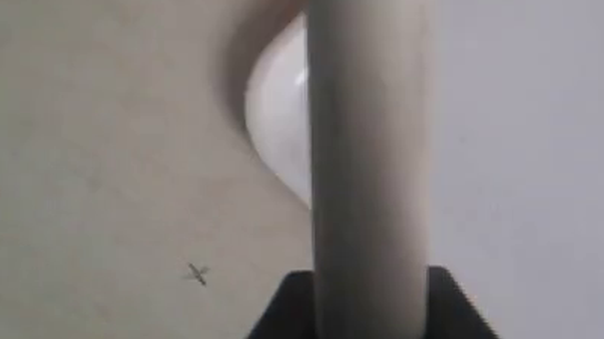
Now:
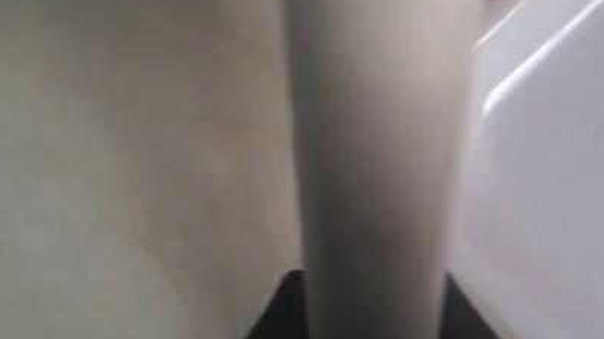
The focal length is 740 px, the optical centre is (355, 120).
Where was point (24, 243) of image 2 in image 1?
[11, 181]
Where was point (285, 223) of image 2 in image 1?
[184, 161]
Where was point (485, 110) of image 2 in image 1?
[301, 89]
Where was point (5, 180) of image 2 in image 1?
[1, 139]
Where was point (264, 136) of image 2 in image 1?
[172, 108]
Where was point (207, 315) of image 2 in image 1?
[132, 223]
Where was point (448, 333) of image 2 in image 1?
on the gripper
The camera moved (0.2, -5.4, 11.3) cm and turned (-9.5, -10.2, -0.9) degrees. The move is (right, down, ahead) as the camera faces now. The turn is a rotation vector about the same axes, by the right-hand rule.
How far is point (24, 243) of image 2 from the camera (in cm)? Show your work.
In image 1: (11, 181)
Lens distortion: small
Corrected for the turn = (11, 181) rotated by (9.5, 10.2, 0.9) degrees = (161, 54)
Parallax in y = 54 − 243 = -189 px
Pixels from centre = 54 − 120 = -66 px
Depth = (focal length × move down − pixels from centre × move ahead) / parallax = (740 × (-5.4) − (-66) × 11.3) / (-189) = (-3996 − (-745.8)) / (-189) = -3250.2 / (-189) = 17.2 cm
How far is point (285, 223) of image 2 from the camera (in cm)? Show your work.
In image 1: (184, 161)
Lens distortion: small
Corrected for the turn = (184, 161) rotated by (9.5, 10.2, 0.9) degrees = (319, 36)
Parallax in y = 36 − 223 = -187 px
Pixels from centre = 36 − 120 = -84 px
Depth = (focal length × move down − pixels from centre × move ahead) / parallax = (740 × (-5.4) − (-84) × 11.3) / (-187) = (-3996 − (-949.2)) / (-187) = -3046.8 / (-187) = 16.3 cm
